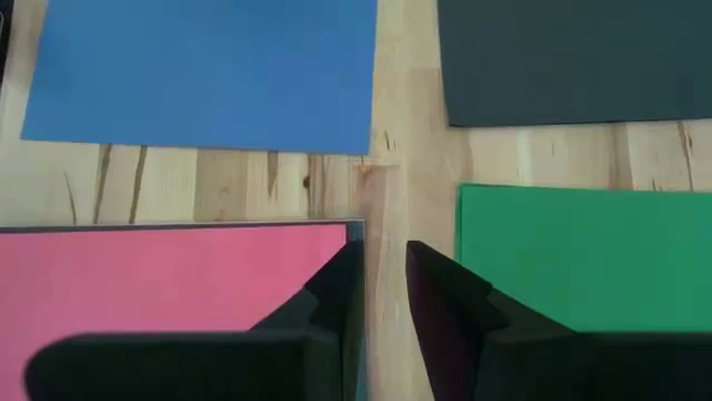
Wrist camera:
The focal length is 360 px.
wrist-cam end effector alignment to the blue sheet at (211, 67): 13.4 centimeters to the left, 5.5 centimeters up.
